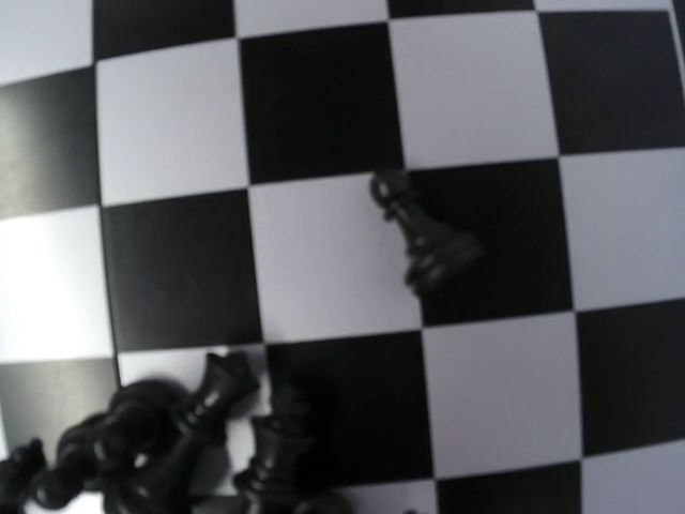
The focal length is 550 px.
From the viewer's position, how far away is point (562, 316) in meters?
0.11

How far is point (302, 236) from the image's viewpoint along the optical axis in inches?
4.25

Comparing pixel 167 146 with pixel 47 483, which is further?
pixel 167 146

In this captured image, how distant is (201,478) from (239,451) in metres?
0.01

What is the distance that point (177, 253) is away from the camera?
10.9 centimetres

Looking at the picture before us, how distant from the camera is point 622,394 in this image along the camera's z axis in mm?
106

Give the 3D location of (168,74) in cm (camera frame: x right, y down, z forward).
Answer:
(-3.6, -3.9, 10.9)

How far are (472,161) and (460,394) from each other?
4.7 centimetres

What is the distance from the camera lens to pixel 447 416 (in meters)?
0.11

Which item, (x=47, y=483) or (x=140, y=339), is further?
(x=140, y=339)

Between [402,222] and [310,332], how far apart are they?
2.9 centimetres

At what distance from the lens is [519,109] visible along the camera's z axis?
0.348ft

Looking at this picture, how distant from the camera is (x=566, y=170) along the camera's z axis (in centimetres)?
10.6

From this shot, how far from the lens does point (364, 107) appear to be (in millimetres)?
108

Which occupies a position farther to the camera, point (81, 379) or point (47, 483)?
point (81, 379)

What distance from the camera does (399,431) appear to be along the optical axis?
0.352ft

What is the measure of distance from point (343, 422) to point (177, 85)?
7.8 centimetres

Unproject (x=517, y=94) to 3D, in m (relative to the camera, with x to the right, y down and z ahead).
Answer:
(0.037, -0.033, 0.106)

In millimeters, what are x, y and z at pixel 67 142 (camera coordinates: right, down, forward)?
(-59, -25, 110)

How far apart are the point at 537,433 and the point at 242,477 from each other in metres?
0.06

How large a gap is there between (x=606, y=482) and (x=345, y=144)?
0.09 meters
